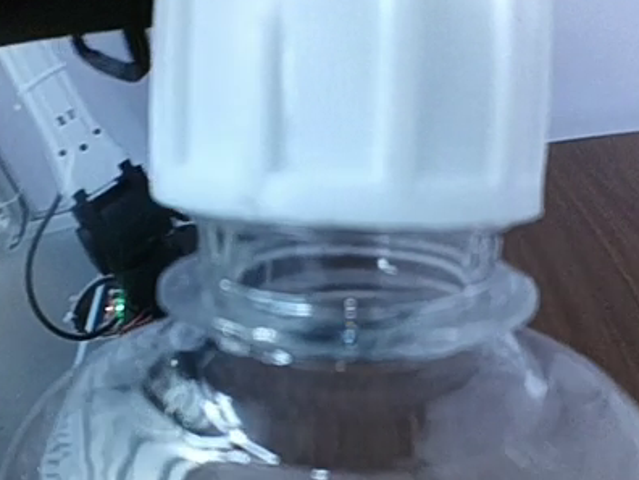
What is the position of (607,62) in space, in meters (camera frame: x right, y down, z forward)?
(0.371, -0.236, 0.621)

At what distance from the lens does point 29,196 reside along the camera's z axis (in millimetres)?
695

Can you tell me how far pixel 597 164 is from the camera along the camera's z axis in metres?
0.583

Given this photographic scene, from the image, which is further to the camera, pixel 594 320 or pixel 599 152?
pixel 599 152

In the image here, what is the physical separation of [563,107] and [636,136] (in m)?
0.104

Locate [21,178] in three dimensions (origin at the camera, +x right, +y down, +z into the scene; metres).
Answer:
(-0.408, -0.090, 0.676)

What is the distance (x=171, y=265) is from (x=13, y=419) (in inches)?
8.68

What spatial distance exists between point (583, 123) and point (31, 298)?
2.424 ft

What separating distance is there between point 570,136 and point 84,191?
0.608 meters

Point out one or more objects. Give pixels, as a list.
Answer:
- white cap (352, 60)
- taller clear bottle (344, 464)

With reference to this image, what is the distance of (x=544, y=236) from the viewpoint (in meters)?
0.513

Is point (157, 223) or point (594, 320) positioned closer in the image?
point (594, 320)

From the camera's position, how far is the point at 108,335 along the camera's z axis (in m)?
0.515

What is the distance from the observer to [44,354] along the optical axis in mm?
509

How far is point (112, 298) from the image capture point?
0.554 metres

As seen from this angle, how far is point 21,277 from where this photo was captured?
61.3cm

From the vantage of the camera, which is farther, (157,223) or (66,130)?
(157,223)

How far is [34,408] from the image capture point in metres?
0.459
